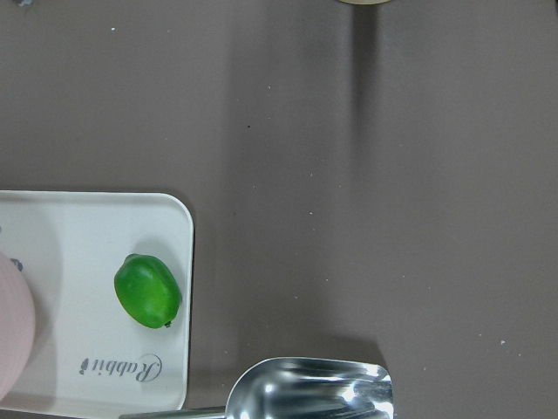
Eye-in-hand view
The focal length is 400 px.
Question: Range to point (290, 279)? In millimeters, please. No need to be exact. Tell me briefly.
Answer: Maybe 383 mm.

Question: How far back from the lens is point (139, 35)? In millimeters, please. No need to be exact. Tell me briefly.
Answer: Estimated at 420 mm.

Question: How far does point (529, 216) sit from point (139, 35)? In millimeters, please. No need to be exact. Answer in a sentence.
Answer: My estimate is 418 mm.

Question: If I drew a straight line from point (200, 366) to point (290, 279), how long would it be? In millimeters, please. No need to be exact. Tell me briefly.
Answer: 121 mm

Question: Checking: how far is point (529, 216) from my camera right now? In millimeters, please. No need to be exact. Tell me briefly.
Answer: About 357 mm.

